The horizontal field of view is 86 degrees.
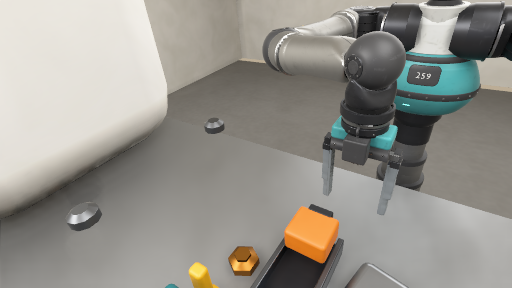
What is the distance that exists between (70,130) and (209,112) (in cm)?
240.2

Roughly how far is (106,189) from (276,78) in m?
3.255

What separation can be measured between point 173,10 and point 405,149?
11.296 ft

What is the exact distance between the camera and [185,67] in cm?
380.3

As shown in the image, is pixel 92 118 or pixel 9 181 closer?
pixel 9 181

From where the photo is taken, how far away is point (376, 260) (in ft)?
1.897

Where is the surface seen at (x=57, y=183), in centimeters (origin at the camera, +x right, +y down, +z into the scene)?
(-56.5, 11.2, 78.0)

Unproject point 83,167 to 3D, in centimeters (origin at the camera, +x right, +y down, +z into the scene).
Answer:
(-51.7, 7.0, 82.2)

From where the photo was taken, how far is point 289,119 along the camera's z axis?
281.6 centimetres

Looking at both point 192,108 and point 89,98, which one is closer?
point 89,98

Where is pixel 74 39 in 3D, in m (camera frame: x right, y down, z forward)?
(-0.456, -0.262, 0.688)

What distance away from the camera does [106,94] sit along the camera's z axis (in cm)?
78.9

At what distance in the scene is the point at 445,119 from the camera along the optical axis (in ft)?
8.399

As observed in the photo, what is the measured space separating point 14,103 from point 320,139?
215.6 cm

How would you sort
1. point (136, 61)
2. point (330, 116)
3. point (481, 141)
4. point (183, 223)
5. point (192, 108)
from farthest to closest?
1. point (192, 108)
2. point (330, 116)
3. point (481, 141)
4. point (136, 61)
5. point (183, 223)

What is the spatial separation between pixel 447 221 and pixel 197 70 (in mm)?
3814

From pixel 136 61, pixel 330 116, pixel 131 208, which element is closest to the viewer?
pixel 131 208

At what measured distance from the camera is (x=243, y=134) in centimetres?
264.6

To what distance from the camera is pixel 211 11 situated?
3944mm

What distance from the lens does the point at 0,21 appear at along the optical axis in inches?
22.41

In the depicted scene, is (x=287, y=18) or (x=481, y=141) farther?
(x=287, y=18)

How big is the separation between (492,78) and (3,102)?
404.7 cm

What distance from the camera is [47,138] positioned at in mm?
693
